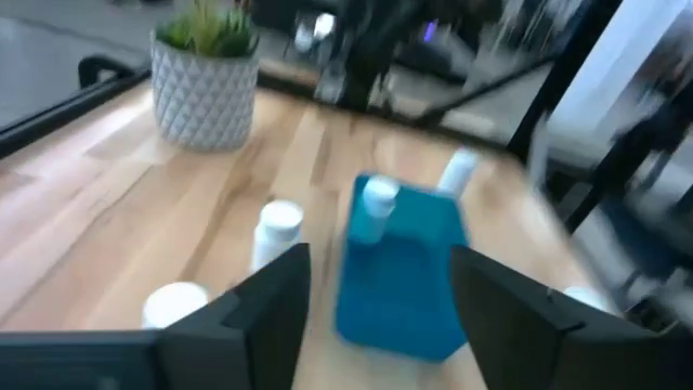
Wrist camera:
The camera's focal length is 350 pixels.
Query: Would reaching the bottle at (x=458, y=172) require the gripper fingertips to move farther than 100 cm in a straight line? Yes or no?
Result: No
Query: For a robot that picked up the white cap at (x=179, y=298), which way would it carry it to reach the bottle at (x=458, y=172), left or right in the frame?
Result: Right
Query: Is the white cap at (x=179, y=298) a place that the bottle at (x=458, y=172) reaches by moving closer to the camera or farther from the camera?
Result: Closer
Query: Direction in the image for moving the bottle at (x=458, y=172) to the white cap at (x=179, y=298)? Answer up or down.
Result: Down
